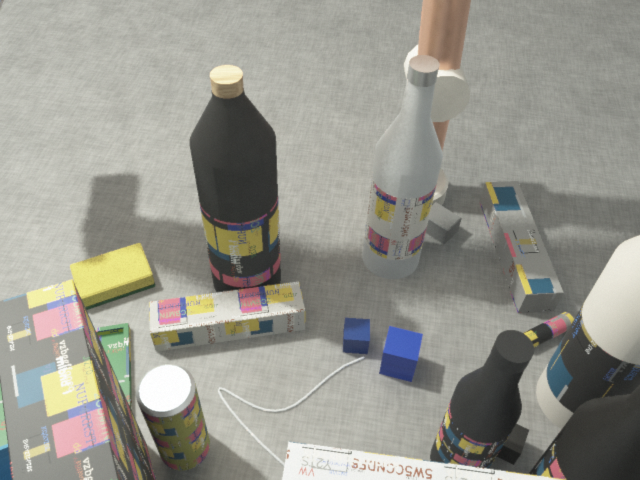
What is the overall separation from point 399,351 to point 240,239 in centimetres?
21.5

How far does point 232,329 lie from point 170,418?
0.190 metres

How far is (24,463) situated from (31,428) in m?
0.021

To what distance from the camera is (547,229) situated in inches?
35.01

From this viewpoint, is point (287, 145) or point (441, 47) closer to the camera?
point (441, 47)

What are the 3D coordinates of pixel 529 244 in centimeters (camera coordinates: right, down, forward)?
(27.0, 0.6, 81.6)

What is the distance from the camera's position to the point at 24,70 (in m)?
1.102

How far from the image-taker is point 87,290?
76.8 centimetres

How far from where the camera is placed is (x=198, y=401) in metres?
0.593

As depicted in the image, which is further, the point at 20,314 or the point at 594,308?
the point at 594,308

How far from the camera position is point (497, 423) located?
1.775 ft

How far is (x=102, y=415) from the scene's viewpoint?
38.6cm

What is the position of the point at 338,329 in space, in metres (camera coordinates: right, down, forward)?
(0.023, 0.109, 0.773)

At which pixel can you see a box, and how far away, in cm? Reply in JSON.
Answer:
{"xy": [226, 316], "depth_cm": 73.1}

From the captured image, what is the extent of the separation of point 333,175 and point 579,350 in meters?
0.456

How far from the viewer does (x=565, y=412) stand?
2.212 ft

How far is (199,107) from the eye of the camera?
1.047 m

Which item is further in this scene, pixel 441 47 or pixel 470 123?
pixel 470 123
